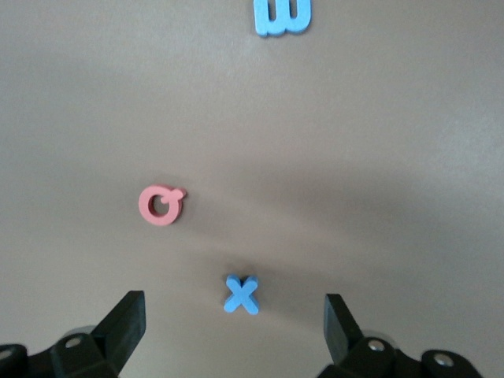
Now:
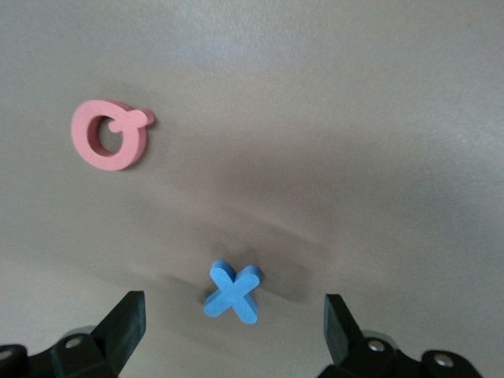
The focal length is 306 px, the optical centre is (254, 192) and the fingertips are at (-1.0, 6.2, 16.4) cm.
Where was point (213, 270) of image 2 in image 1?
[228, 281]
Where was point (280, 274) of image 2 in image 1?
[278, 279]
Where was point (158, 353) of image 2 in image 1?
[185, 339]
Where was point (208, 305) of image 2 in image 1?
[226, 304]
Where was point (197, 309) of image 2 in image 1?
[219, 308]
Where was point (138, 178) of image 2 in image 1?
[178, 228]
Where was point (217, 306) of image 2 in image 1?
[232, 304]
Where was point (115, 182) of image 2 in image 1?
[163, 231]
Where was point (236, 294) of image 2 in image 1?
[244, 295]
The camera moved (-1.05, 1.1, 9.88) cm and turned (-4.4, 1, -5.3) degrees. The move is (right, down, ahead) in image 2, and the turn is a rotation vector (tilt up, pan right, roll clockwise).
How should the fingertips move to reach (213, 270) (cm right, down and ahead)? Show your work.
Same point in image 1: (228, 281)
Lens distortion: small
Corrected for the turn = (228, 281) rotated by (4.4, -1, 5.3) degrees = (216, 253)
Parallax in y = 253 - 270 = -17 px
Pixels from centre = 253 - 192 = 61 px
Depth = (focal length * move down - pixels from centre * move ahead) / parallax = (306 * 1.1 - 61 * 9.88) / (-17) = (336.6 - 602.68) / (-17) = -266.08 / (-17) = 15.7 cm
Right of the camera = (x - centre x) * depth / focal length = (213 - 254) * 15.7 / 306 = -2.1 cm
Down from the camera = (y - centre y) * depth / focal length = (270 - 192) * 15.7 / 306 = 4.0 cm
From the fingertips = (right, down, depth) - fingertips = (-2.1, 4.0, 15.7) - (-1.0, 6.2, 16.4) = (-1.1, -2.2, -0.7) cm
Between the fingers? no
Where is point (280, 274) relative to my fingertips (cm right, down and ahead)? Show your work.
Same point in image 1: (278, 279)
Lens distortion: small
Corrected for the turn = (278, 279) rotated by (4.4, -1, 5.3) degrees = (265, 256)
Parallax in y = 256 - 274 = -18 px
Pixels from centre = 256 - 192 = 64 px
Depth = (focal length * move down - pixels from centre * move ahead) / parallax = (306 * 1.1 - 64 * 9.88) / (-18) = (336.6 - 632.32) / (-18) = -295.72 / (-18) = 16.4 cm
Right of the camera = (x - centre x) * depth / focal length = (280 - 254) * 16.4 / 306 = 1.4 cm
Down from the camera = (y - centre y) * depth / focal length = (274 - 192) * 16.4 / 306 = 4.4 cm
From the fingertips = (right, down, depth) - fingertips = (1.4, 4.4, 16.4) - (-1.0, 6.2, 16.4) = (2.4, -1.8, 0.0) cm
Between the fingers? maybe
